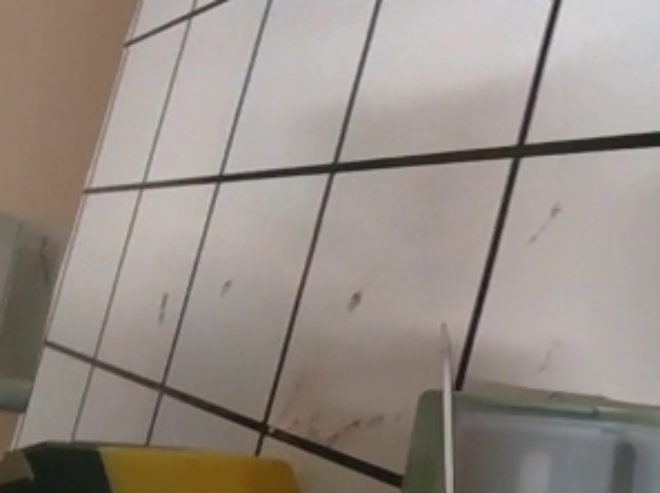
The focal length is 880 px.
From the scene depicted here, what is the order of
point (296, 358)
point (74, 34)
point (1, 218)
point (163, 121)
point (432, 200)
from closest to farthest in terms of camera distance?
point (1, 218)
point (432, 200)
point (296, 358)
point (163, 121)
point (74, 34)

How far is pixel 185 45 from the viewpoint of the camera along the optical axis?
0.519 metres

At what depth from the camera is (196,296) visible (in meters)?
0.405

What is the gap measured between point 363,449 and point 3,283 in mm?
119

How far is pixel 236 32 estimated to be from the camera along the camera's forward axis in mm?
459

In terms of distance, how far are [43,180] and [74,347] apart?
0.163m

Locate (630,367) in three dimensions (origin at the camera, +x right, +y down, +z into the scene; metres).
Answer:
(0.069, 0.028, 0.195)

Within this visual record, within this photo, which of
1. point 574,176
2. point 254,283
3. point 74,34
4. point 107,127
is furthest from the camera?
point 74,34

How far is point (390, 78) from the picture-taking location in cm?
32.3

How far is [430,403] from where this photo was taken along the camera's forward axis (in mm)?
246

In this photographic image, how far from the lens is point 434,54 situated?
0.994ft

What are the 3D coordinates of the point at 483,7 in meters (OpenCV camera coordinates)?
(0.050, -0.076, 0.288)

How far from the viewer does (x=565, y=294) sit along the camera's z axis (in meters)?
0.219

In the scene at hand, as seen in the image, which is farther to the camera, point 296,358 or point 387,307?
point 296,358

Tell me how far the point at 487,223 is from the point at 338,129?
105mm

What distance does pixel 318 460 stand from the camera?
28.7 centimetres

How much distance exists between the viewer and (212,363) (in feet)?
1.224

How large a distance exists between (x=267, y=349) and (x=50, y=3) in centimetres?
41.0

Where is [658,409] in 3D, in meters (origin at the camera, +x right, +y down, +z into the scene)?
(0.073, 0.036, 0.184)

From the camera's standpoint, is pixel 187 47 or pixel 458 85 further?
pixel 187 47

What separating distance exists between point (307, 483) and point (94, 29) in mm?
463

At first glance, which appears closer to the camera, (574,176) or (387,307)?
(574,176)

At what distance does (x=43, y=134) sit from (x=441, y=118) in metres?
0.427
